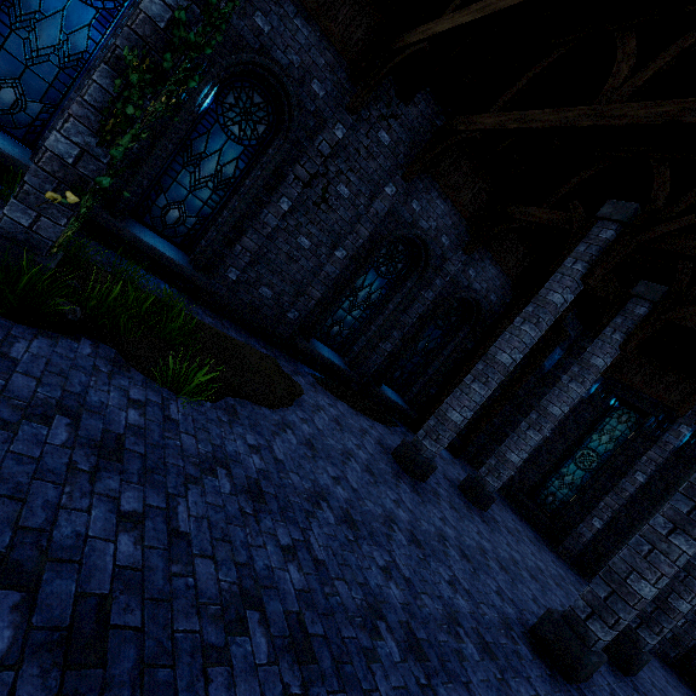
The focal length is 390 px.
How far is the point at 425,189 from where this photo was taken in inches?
389

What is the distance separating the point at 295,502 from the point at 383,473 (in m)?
3.32

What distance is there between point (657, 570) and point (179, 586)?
607cm

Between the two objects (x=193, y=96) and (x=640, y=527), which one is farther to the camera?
(x=640, y=527)

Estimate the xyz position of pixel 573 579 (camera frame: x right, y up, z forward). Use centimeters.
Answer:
(632, -648, 1105)

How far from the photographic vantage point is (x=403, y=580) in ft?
15.2

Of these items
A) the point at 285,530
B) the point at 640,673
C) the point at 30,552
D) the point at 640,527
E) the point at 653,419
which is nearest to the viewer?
the point at 30,552

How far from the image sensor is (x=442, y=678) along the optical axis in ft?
11.9

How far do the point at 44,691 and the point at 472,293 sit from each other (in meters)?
11.8

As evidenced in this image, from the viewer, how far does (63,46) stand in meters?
6.36

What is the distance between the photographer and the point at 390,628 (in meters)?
3.72

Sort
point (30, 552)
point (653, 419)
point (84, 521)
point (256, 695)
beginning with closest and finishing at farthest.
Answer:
point (30, 552) < point (256, 695) < point (84, 521) < point (653, 419)

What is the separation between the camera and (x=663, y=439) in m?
12.2

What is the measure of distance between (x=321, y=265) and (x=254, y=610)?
7843mm

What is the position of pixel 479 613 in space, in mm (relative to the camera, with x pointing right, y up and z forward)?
(1775, -3567, 5288)

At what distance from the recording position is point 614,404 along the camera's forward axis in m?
14.0

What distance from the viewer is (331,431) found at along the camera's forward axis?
24.5ft

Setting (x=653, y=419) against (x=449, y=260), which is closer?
(x=449, y=260)

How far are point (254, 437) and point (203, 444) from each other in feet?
3.30

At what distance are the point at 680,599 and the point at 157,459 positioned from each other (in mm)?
9231

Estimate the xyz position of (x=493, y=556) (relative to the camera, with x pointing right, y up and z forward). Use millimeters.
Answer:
(2890, -4140, 7808)

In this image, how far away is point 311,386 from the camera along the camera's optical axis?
9.29 m

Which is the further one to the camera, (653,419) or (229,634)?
(653,419)
